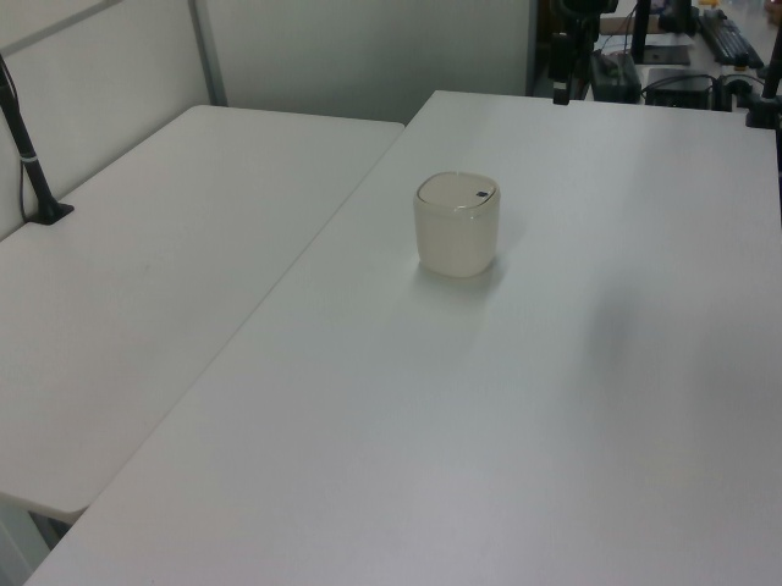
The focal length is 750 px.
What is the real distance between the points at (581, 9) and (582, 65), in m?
0.13
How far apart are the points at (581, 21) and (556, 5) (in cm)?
3.8
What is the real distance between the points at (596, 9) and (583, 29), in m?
0.04
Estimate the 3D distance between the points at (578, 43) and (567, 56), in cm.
4.4
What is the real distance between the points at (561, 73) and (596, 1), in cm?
9.5
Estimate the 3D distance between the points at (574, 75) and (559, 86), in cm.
10.3
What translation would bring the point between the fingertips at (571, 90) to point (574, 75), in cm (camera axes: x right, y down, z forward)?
1.2, -3.1, 3.0
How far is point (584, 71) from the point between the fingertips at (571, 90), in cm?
4.6
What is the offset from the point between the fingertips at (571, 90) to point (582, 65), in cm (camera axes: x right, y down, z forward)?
2.0, -4.1, 1.6
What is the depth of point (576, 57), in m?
0.98
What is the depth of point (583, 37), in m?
0.98
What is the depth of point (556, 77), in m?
0.97
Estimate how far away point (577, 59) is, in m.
0.98
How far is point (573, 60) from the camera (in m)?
0.98
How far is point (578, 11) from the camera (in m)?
0.95
